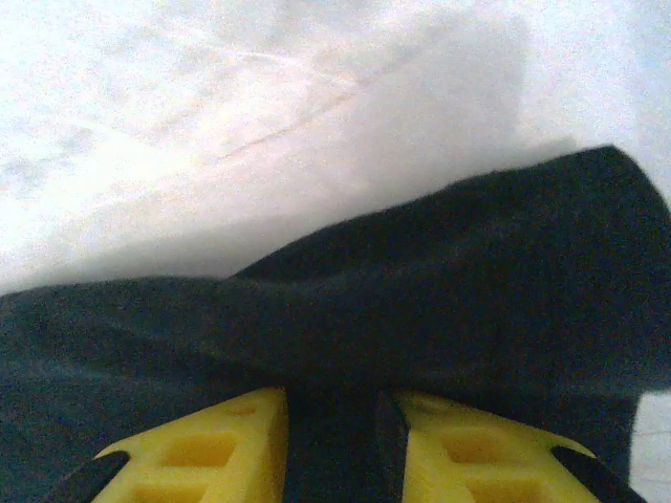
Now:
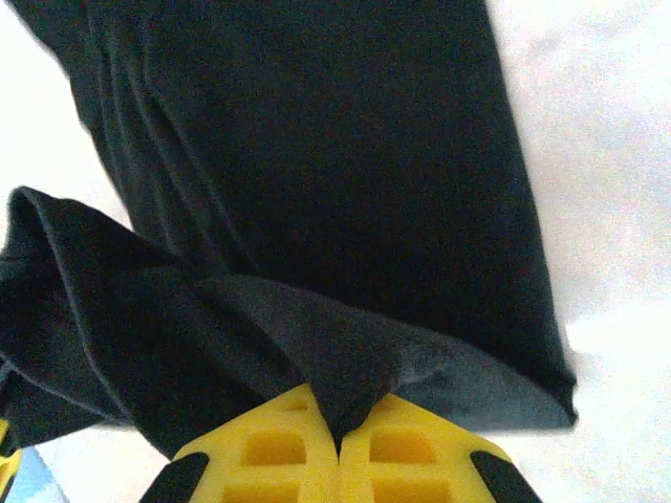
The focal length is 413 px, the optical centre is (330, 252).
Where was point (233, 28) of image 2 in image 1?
out of view
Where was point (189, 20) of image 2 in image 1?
out of view
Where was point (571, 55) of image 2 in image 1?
[116, 163]
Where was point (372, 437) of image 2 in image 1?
on the gripper
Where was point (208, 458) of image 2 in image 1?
on the gripper
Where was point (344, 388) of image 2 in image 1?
on the gripper
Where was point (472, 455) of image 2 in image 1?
on the gripper
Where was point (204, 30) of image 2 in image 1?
out of view
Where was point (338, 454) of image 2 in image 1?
on the gripper
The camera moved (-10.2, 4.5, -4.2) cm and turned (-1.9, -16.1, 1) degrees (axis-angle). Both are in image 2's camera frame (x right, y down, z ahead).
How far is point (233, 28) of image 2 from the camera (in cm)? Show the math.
In image 1: out of view, so can't triangulate
Depth ~ 18.3 cm
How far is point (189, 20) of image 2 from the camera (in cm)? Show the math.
In image 1: out of view, so can't triangulate
Depth ~ 18.9 cm
